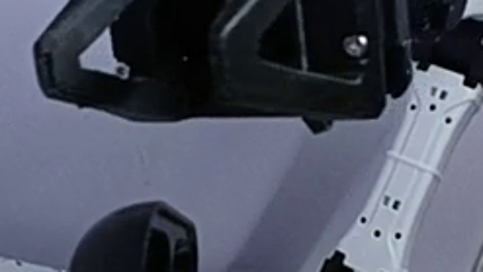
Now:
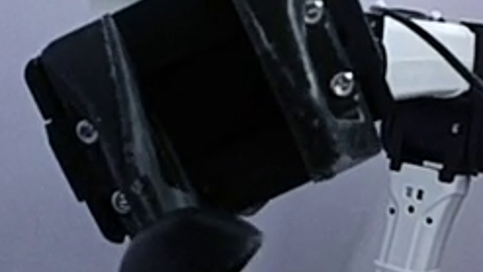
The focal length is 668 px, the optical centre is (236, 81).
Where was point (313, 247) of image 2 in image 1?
[309, 138]
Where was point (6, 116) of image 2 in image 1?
out of view
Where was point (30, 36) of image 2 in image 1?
out of view
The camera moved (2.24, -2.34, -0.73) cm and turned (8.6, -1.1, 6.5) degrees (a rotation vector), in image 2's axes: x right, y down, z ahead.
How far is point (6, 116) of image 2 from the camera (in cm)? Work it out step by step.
Same point in image 1: out of view, so can't triangulate
Depth by eye: about 71.5 cm
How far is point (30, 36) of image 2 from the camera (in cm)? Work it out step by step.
Same point in image 1: out of view, so can't triangulate
Depth by eye: about 71.1 cm
